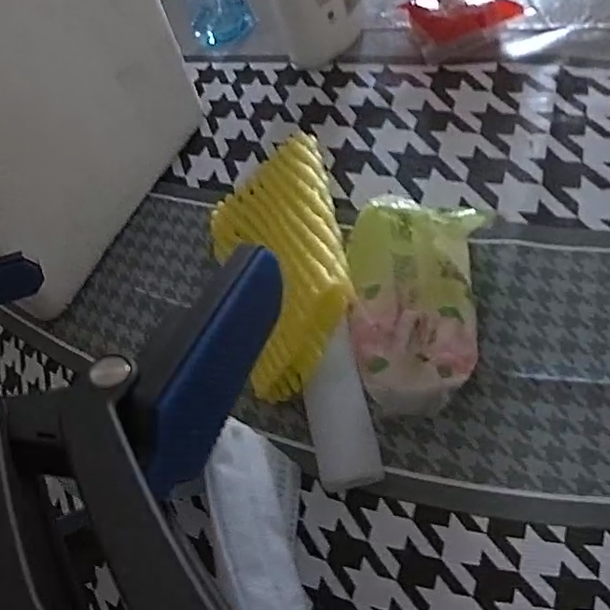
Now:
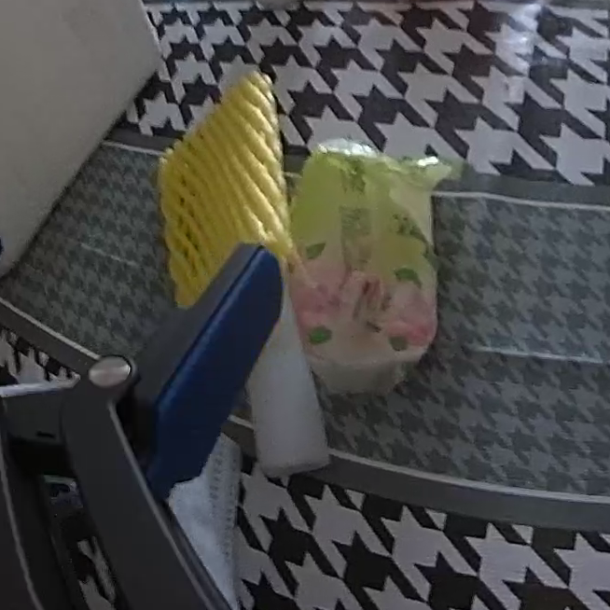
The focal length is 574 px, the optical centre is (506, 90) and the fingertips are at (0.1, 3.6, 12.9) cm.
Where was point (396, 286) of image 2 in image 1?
[441, 321]
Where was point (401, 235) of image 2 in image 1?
[444, 278]
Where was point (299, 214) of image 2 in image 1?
[355, 260]
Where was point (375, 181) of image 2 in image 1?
[421, 231]
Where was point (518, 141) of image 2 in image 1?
[542, 192]
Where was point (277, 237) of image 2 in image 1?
[341, 280]
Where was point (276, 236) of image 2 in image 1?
[340, 279]
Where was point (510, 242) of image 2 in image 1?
[539, 283]
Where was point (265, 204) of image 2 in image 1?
[326, 253]
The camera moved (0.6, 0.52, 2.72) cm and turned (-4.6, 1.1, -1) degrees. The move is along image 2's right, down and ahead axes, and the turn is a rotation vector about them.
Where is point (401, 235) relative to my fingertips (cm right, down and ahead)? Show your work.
Match in image 1: (444, 278)
Lens distortion: small
Corrected for the turn = (444, 278) rotated by (4.6, -1.1, 1) degrees = (432, 227)
Parallax in x = 432 − 401 = 31 px
Pixels from centre = 432 − 506 = -74 px
Depth = (focal length × move right − pixels from centre × move ahead) ÷ parallax = (574 × 0.6 − (-74) × 2.72) ÷ 31 = (344.4 − (-201.28)) ÷ 31 = 545.68 ÷ 31 = 17.6 cm
Right of the camera ≈ -3.3 cm
Down from the camera ≈ 4.6 cm
Offset = (right, down, depth) − fingertips = (-3.3, 4.6, 17.6) − (0.1, 3.6, 12.9) = (-3.4, 1.0, 4.7) cm
Would the fingertips close on that exact spot? no
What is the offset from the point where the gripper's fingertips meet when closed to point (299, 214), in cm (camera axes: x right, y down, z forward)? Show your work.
Match in image 1: (355, 260)
Lens distortion: large, but it has little effect on this depth
Corrected for the turn = (355, 260) rotated by (4.6, -1.1, 1) degrees = (344, 209)
Parallax in x = 344 − 299 = 45 px
Pixels from centre = 344 − 506 = -162 px
Depth = (focal length × move right − pixels from centre × move ahead) ÷ parallax = (574 × 0.6 − (-162) × 2.72) ÷ 45 = (344.4 − (-440.64)) ÷ 45 = 785.04 ÷ 45 = 17.4 cm
Right of the camera ≈ -6.7 cm
Down from the camera ≈ 4.0 cm
Offset = (right, down, depth) − fingertips = (-6.7, 4.0, 17.4) − (0.1, 3.6, 12.9) = (-6.8, 0.4, 4.5) cm
Would the fingertips close on that exact spot? no
